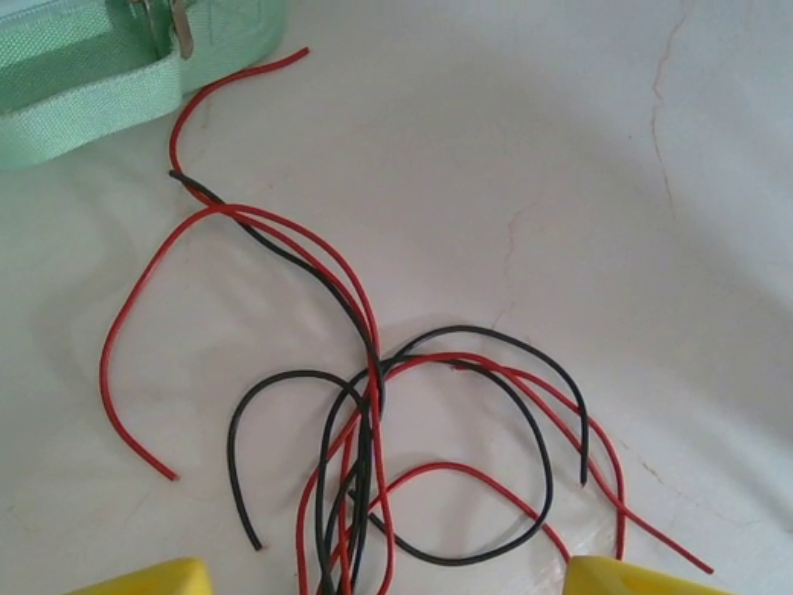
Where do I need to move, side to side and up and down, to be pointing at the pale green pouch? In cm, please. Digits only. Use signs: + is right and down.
-14.0, -7.0

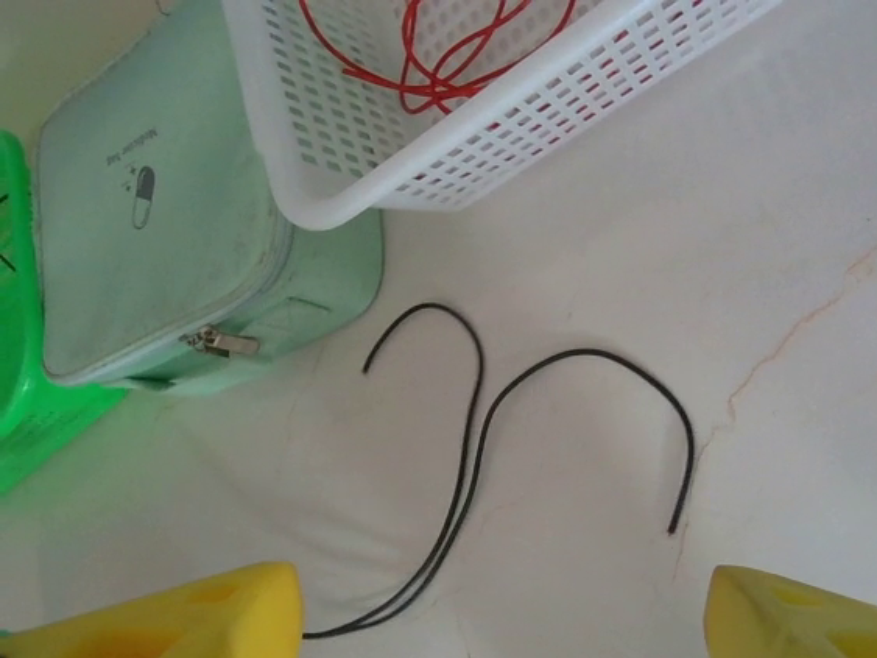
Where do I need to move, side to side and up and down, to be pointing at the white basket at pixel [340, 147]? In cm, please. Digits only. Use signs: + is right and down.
-8.6, -3.4

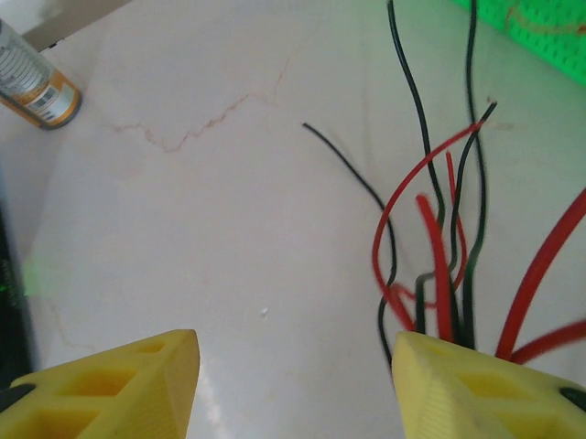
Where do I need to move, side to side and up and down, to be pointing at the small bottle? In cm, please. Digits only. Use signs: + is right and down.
-22.0, -3.4

